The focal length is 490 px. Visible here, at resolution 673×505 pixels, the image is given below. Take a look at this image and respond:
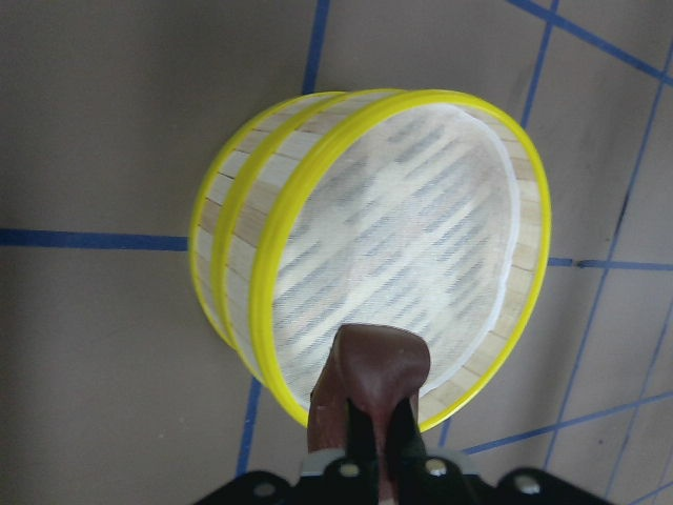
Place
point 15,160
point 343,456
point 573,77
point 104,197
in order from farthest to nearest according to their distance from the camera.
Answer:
point 573,77
point 104,197
point 15,160
point 343,456

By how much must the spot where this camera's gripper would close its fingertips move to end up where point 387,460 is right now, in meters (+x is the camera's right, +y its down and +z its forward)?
(0.002, 0.002, -0.020)

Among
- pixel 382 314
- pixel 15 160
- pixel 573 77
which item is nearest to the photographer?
pixel 15 160

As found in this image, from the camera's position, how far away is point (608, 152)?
0.570 meters

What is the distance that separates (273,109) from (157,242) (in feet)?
0.385

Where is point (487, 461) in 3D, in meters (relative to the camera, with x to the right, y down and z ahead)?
(0.183, 0.263, 0.609)

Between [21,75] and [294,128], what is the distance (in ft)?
0.486

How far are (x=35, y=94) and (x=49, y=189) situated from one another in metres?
0.053

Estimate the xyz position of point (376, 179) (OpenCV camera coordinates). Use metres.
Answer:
(0.022, -0.043, 0.292)

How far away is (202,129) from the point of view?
31.6cm

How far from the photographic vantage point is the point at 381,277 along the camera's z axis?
31.8 cm

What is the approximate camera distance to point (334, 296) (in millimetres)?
301

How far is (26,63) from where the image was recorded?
259mm

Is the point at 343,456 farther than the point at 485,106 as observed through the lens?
No

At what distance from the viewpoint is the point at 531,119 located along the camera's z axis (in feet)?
1.586

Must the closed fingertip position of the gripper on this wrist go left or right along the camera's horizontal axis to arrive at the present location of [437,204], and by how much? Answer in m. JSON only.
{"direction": "right", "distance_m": 0.053}

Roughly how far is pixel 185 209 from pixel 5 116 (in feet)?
0.359

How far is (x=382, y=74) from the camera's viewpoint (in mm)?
377

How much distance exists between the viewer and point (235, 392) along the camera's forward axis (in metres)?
0.384

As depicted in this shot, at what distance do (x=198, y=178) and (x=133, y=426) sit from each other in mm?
183

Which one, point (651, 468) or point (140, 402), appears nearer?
point (140, 402)

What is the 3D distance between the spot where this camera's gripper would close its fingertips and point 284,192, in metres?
0.118

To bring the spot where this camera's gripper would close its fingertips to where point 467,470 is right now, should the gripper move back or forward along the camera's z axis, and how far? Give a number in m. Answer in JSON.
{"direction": "back", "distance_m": 0.041}

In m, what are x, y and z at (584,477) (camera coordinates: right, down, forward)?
(0.390, 0.362, 0.777)

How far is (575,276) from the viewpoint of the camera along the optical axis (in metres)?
0.604

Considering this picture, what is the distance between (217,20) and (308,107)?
0.276 ft
